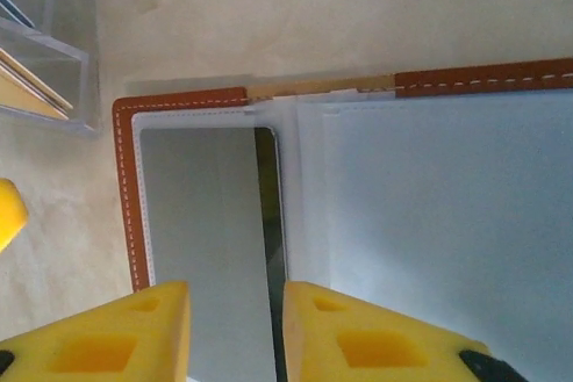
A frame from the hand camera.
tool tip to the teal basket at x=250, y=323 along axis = Teal basket not visible
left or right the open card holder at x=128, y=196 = Left
